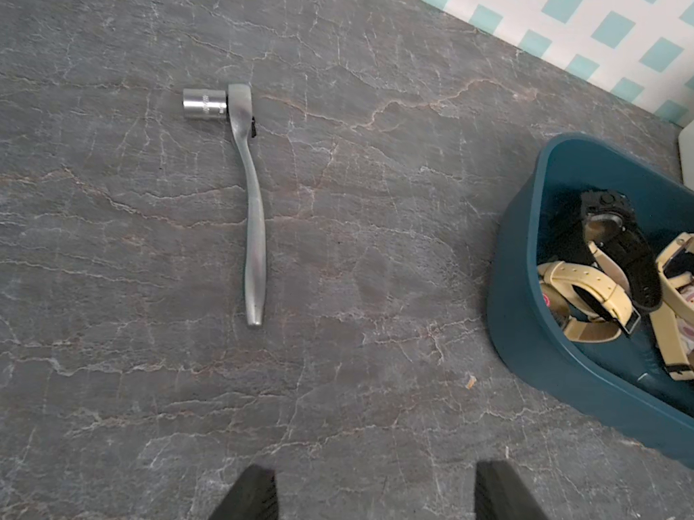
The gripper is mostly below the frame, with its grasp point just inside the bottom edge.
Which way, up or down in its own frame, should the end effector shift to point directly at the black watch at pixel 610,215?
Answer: You'd move down.
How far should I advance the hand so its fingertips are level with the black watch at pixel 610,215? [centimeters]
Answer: I'd say 22.2 centimeters.
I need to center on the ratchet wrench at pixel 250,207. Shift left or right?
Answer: left
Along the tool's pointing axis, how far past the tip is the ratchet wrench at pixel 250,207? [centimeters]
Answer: 17.3 centimeters more.
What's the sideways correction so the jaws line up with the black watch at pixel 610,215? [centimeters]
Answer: 16.5 centimeters to the right, roughly.
